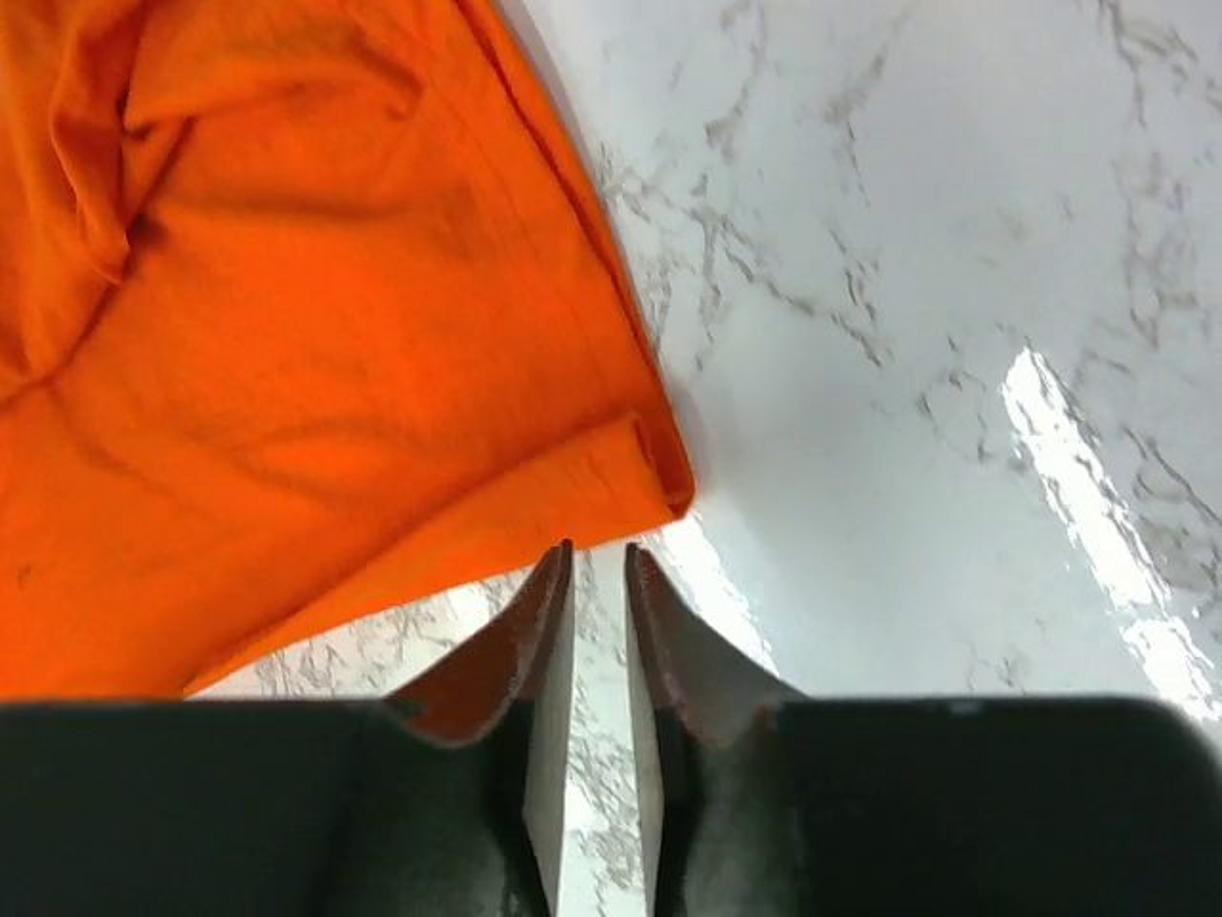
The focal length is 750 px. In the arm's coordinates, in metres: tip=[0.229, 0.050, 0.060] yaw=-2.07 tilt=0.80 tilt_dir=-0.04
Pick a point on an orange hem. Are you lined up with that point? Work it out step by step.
Orange hem: pixel (631, 469)
Spot straight below the gripper: (665, 519)
Gap right in the image ≈ -0.009 m
Gap up in the image ≈ 0.012 m
Image right, in the arm's axes = (cos(yaw), sin(yaw)) = (cos(-2.07), sin(-2.07)) = (-0.479, -0.878)
Image up, in the arm's axes = (-sin(yaw), cos(yaw)) = (0.878, -0.479)
Move = gap right · image right + gap up · image up = -0.009 · (-0.479, -0.878) + 0.012 · (0.878, -0.479) = (0.015, 0.002) m
Goal = tip + move = (0.229, 0.050) + (0.015, 0.002) = (0.244, 0.052) m
Distance to move = √(0.015² + 0.002²) = 0.015 m
Lined up (within 0.02 m)? 0.015 < 0.02, so yes
